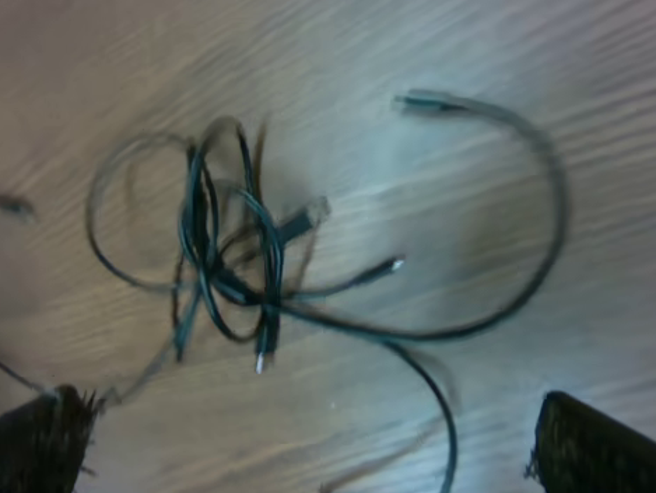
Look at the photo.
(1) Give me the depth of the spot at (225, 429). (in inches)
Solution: 14
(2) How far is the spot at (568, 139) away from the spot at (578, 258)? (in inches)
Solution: 3
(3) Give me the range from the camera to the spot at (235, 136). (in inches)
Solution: 12
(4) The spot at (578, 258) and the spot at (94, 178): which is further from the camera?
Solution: spot at (94, 178)
